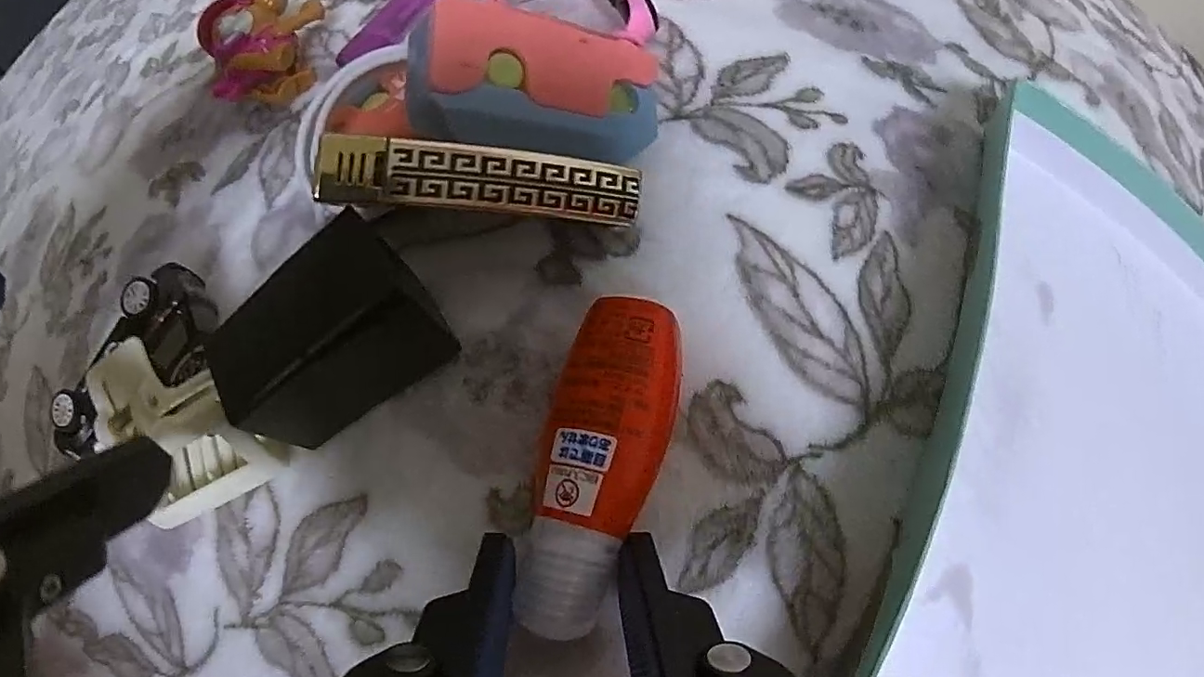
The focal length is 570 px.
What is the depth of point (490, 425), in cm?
14.0
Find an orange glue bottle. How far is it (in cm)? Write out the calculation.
Position in the image: (611, 410)
Edges: (549, 640), (644, 299)
Span in pixels = √((644 - 549)² + (640 - 299)²) = 354 px
True span ≈ 7.6 cm
Depth = focal length · true span / span in pixels = 570 · 7.6 / 354 = 12.2 cm
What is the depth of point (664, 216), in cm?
15.1
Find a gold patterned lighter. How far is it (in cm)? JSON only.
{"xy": [479, 180], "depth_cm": 12.2}
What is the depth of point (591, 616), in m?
0.113
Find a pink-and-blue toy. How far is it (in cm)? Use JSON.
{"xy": [530, 85], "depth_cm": 12.5}
